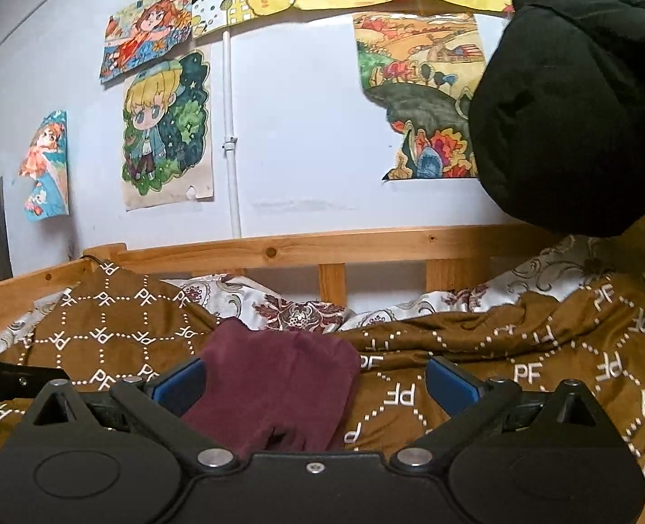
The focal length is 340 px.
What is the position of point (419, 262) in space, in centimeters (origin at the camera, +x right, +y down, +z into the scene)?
(17.1, 0.0, 58.2)

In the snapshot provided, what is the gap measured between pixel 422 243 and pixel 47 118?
104.3 centimetres

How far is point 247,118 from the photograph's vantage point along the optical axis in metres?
0.640

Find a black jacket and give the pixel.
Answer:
(575, 99)

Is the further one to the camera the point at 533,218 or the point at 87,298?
the point at 87,298

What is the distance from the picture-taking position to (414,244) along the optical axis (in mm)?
559

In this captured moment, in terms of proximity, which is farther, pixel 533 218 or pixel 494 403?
pixel 533 218

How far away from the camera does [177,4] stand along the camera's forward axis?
1.981 ft

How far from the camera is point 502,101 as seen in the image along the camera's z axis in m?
0.302

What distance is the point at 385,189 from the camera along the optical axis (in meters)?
0.619

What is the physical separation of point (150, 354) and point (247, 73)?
0.568m

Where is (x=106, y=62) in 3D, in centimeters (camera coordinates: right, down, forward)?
(-57.8, -54.8, 66.4)

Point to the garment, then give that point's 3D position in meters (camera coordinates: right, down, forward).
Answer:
(276,381), at (-0.050, 0.130, 0.352)

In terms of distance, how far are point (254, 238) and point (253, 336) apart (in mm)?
239

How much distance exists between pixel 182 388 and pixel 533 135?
36.3 cm

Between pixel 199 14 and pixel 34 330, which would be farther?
pixel 199 14

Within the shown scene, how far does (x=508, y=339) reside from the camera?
1.042 feet

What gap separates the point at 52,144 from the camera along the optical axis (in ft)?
2.135

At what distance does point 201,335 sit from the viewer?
49.2 centimetres
